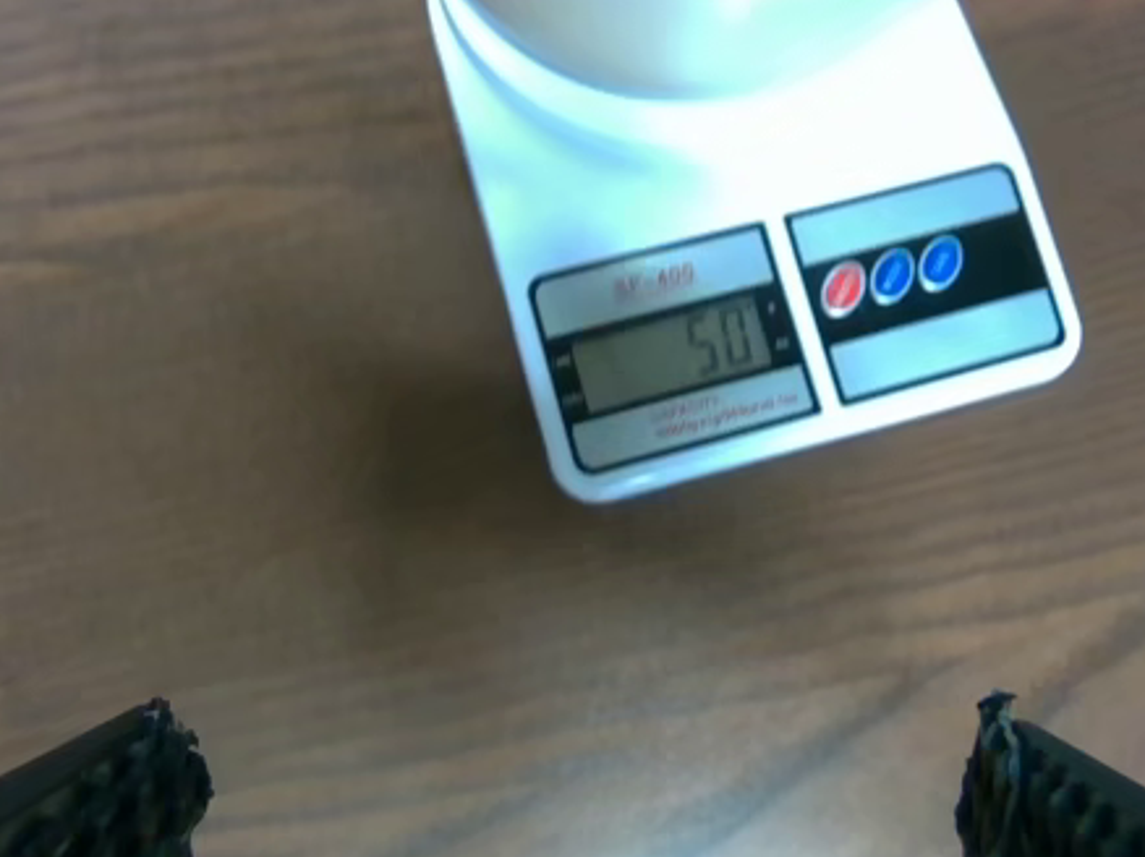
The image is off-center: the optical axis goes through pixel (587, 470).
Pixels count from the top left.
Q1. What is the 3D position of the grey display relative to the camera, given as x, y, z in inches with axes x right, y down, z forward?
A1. [1.1, -1.3, 8.9]

